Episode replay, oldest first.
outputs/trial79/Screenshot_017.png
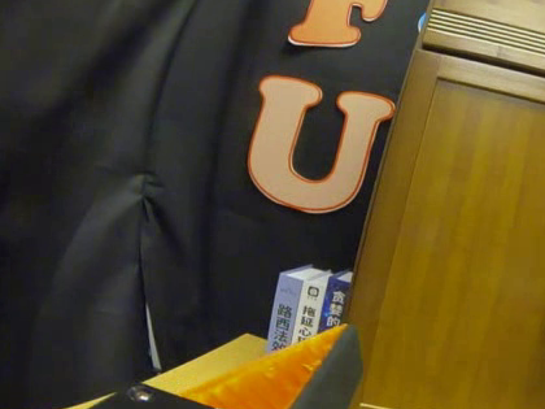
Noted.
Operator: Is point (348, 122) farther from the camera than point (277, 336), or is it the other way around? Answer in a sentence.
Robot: Point (348, 122) is further.
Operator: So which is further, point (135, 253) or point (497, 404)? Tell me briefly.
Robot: Point (135, 253), I'd say.
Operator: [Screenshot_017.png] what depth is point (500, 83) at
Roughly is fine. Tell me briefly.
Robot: Somewhere near 39 cm.
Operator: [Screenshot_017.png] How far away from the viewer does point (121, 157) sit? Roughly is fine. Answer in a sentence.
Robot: It's 94 cm away.
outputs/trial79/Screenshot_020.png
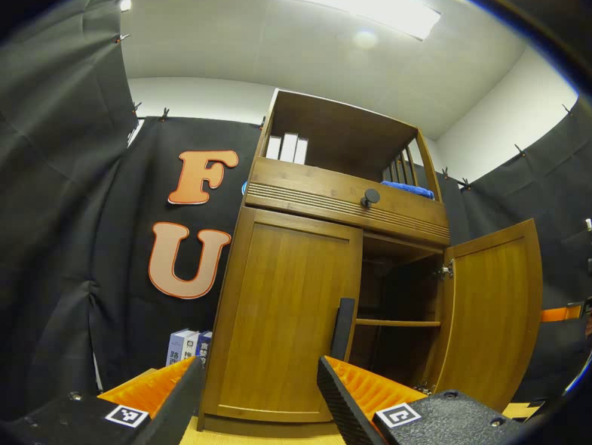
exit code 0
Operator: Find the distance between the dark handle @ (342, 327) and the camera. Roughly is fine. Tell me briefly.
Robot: About 40 cm.
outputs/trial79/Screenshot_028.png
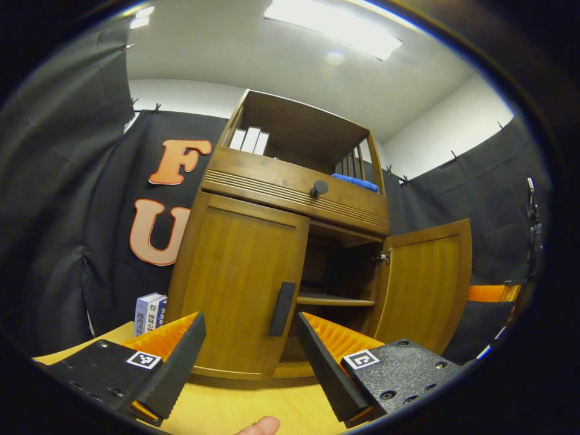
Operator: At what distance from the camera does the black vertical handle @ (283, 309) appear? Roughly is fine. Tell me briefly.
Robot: Maybe 35 cm.
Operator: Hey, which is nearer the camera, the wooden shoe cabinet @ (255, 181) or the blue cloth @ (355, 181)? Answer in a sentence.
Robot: The wooden shoe cabinet is closer.
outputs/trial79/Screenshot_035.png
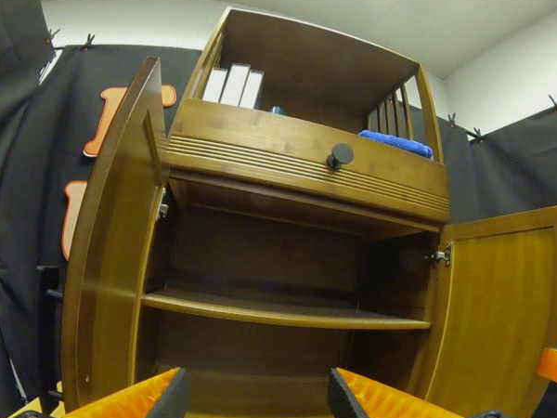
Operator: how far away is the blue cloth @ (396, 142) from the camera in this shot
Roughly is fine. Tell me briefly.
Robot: 58 cm.
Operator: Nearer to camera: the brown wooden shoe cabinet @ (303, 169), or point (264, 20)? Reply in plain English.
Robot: The brown wooden shoe cabinet @ (303, 169), by the look of it.
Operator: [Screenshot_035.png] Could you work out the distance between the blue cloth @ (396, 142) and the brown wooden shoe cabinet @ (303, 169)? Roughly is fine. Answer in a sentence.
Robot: The distance is about 25 cm.
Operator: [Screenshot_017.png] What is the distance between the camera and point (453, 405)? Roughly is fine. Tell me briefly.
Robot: Depth: 41 cm.
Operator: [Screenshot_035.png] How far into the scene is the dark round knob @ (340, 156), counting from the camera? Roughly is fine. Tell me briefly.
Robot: 47 cm from the camera.
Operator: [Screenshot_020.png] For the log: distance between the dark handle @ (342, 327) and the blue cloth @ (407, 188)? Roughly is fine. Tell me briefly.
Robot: ~47 cm
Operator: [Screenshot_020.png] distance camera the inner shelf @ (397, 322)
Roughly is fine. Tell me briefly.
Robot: 48 cm from the camera.
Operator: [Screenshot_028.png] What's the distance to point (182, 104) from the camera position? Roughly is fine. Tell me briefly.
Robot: 137 cm.
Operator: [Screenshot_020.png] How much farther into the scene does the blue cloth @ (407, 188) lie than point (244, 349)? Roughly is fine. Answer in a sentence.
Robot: The blue cloth @ (407, 188) is 26 cm farther back.
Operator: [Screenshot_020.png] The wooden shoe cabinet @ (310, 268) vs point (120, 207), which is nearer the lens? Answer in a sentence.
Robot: The wooden shoe cabinet @ (310, 268) is nearer.
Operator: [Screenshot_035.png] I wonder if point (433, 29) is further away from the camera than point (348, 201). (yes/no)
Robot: Yes.
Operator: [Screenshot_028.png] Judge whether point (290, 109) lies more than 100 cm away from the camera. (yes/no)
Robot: No.
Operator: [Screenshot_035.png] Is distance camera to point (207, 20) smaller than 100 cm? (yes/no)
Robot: No.
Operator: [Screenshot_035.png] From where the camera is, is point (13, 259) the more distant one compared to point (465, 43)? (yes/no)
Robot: No.
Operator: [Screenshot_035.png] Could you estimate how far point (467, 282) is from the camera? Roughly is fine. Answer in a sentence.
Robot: It's roughly 44 cm from the lens.
